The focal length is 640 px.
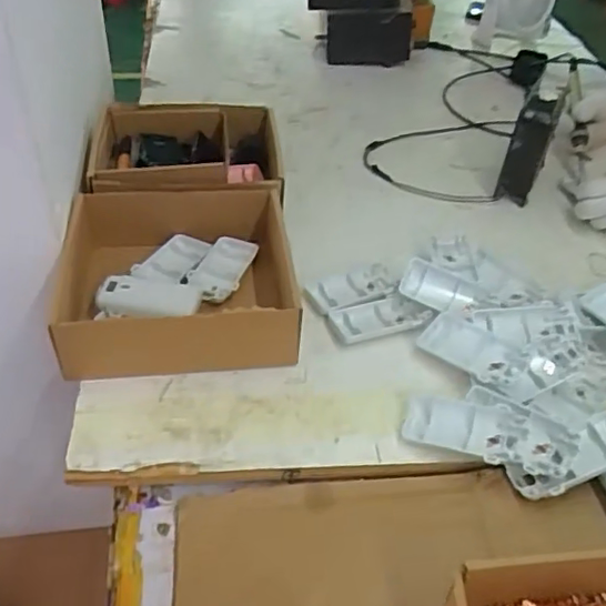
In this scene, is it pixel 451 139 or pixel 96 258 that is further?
pixel 451 139

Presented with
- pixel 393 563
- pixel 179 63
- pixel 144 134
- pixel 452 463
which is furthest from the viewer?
pixel 179 63

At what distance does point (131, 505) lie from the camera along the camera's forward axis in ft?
1.617

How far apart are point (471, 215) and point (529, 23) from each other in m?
0.589

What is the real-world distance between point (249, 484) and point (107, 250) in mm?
307

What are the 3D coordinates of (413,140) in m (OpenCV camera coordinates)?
(0.152, -0.224, 0.885)

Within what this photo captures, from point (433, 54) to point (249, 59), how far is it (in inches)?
12.27

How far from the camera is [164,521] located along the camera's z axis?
0.487 metres

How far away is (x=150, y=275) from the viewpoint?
24.66 inches

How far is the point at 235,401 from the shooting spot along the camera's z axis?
1.782 ft

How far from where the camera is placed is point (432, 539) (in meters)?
0.478

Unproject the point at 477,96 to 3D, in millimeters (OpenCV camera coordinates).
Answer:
(272, -322, 1000)

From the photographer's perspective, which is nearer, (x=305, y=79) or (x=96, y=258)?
(x=96, y=258)

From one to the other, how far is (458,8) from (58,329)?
108.9 cm

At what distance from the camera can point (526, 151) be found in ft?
2.474

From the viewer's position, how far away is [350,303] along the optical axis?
0.631 m

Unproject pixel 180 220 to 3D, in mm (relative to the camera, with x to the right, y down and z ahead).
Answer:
(-129, -87, 672)

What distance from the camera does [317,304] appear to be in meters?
0.630

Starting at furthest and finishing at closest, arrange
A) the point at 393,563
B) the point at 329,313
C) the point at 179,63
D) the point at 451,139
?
1. the point at 179,63
2. the point at 451,139
3. the point at 329,313
4. the point at 393,563

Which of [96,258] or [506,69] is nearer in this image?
[96,258]

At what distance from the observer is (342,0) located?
3.283 feet

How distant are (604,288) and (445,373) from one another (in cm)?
19.4

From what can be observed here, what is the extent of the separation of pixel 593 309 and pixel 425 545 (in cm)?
29.3
